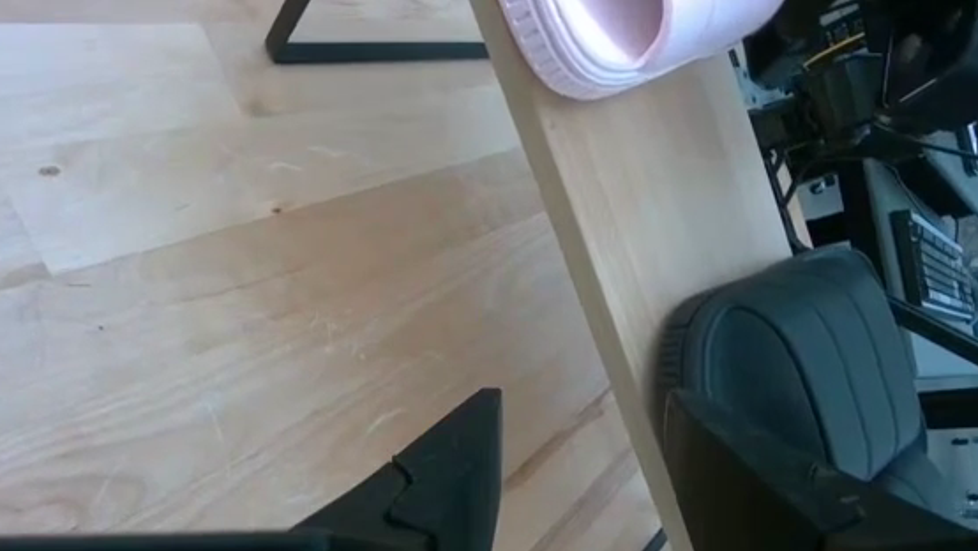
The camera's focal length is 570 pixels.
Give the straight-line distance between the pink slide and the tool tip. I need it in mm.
~140 millimeters

